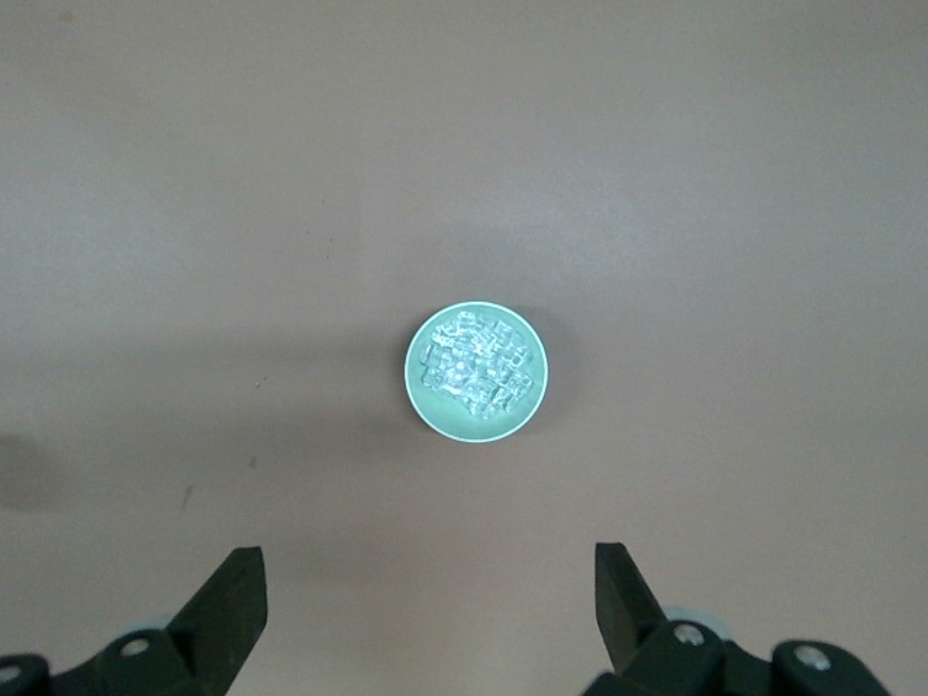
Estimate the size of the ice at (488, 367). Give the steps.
Actual size ≈ 10.9 cm
Edge pixels: (433, 334), (528, 392)
Size in pixels = √((528 - 433)² + (392 - 334)²) = 111 px
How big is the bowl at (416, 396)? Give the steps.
Actual size ≈ 13.7 cm
Edge pixels: (405, 372), (548, 372)
Size in pixels = 548 - 405 = 143 px
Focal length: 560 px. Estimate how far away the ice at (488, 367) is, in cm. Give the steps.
Distance from the camera = focal length · actual size / size in pixels = 560 · 10.9 / 111 = 55.0 cm
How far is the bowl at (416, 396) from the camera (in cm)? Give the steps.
Distance from the camera = focal length · actual size / size in pixels = 560 · 13.7 / 143 = 53.7 cm
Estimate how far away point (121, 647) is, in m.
0.102
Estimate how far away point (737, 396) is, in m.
0.581
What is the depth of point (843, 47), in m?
0.536
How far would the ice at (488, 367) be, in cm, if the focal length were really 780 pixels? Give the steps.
Distance from the camera = focal length · actual size / size in pixels = 780 · 10.9 / 111 = 76.6 cm
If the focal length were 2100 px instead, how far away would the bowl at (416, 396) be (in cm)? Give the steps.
Distance from the camera = focal length · actual size / size in pixels = 2100 · 13.7 / 143 = 201.2 cm
